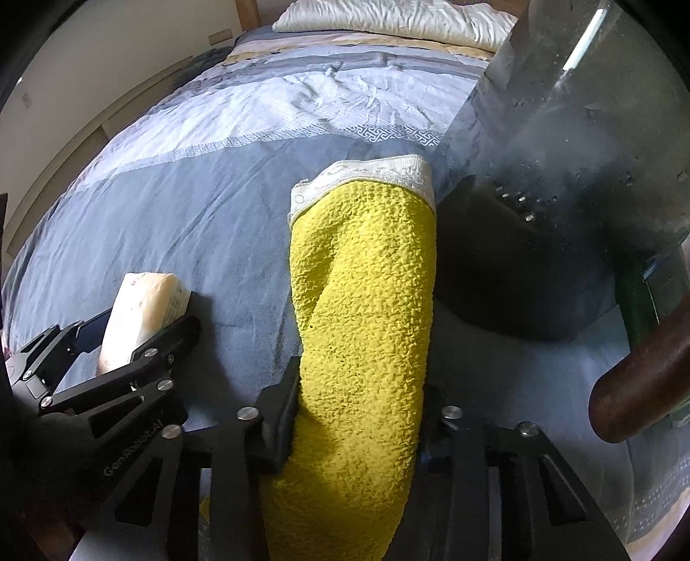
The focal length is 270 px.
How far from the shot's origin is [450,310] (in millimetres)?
132

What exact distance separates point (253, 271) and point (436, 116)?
255 millimetres

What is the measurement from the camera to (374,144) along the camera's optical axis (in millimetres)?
212

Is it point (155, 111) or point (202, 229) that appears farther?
point (155, 111)

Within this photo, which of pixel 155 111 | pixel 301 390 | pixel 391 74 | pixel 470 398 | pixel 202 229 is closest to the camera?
pixel 301 390

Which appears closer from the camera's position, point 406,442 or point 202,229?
point 406,442

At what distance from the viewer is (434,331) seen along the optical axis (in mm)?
129

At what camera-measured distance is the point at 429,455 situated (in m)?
0.06

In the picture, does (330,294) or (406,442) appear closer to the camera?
(406,442)

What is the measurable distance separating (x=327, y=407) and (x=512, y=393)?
0.09m

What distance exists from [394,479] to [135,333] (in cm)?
13.9

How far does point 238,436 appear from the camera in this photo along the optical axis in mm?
64

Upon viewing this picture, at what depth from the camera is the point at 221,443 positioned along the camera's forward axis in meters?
0.06

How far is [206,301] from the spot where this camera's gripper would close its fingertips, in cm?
9.4

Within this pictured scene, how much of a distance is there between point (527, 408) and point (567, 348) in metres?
0.05

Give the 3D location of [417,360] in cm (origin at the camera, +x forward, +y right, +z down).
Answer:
(8.3, 2.1, 2.1)

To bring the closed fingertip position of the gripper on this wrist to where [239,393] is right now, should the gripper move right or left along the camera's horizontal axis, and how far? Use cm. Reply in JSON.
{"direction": "left", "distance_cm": 5.6}

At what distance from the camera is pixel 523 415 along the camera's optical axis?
4.09 inches

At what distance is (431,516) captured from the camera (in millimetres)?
86

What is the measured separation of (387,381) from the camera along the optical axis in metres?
0.08

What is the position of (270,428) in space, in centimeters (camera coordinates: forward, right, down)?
(7.0, -2.4, 3.9)

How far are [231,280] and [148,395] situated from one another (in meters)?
0.09

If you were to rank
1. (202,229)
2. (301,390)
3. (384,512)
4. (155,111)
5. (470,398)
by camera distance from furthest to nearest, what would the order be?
(155,111) → (202,229) → (470,398) → (301,390) → (384,512)

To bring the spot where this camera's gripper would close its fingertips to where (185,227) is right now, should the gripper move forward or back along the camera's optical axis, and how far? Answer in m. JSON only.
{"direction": "forward", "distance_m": 0.049}

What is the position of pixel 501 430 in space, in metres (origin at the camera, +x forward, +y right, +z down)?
(0.070, 0.048, 0.043)

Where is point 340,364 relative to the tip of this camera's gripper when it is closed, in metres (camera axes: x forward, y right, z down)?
(-0.044, -0.005, -0.015)

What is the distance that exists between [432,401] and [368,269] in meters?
0.05
